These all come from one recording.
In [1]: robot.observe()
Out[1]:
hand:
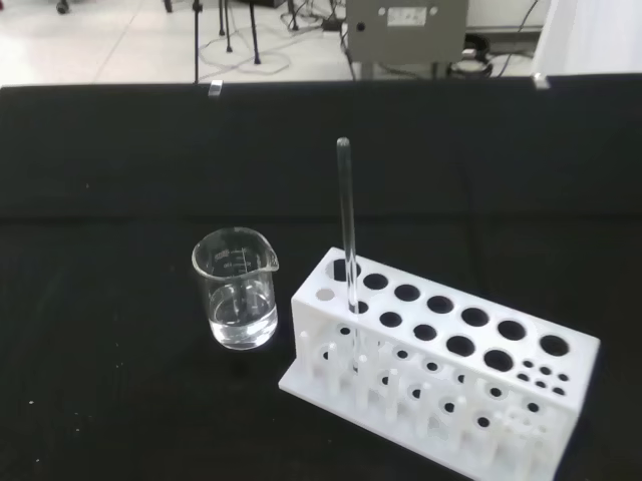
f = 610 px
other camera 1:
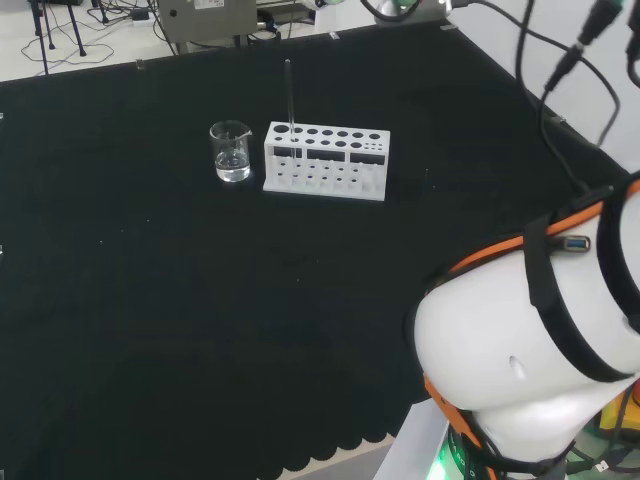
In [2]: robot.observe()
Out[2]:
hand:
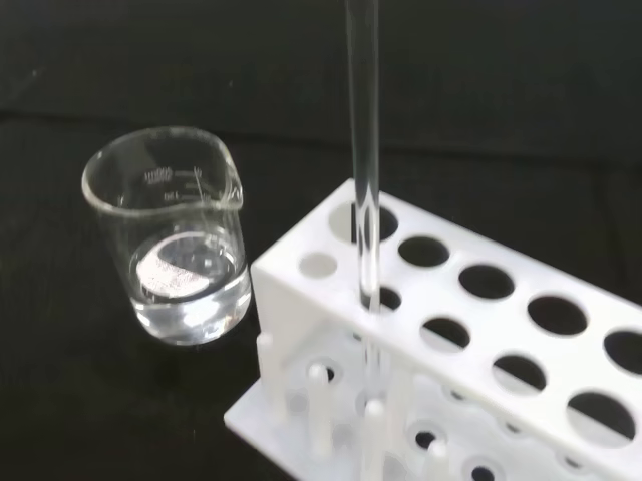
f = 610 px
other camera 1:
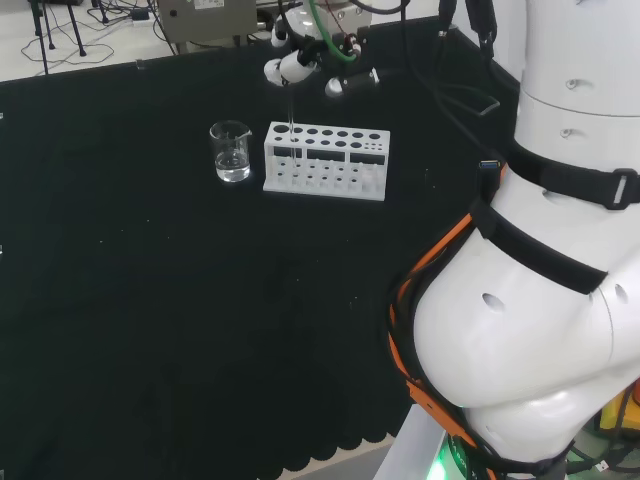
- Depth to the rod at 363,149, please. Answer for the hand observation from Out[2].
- 18.5 cm
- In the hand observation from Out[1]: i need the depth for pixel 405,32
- 228.4 cm
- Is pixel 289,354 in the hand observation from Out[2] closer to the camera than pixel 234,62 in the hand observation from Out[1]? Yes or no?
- yes
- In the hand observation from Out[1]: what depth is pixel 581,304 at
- 60.3 cm
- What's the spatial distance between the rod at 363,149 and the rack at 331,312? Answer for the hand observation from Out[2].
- 7.5 cm
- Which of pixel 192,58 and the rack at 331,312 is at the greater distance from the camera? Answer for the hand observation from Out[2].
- pixel 192,58
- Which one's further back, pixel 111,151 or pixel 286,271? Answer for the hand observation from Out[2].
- pixel 111,151
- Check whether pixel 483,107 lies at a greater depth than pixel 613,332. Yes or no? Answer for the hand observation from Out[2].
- yes
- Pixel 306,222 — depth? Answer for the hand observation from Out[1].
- 71.0 cm
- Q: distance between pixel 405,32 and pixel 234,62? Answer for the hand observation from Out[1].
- 76.8 cm
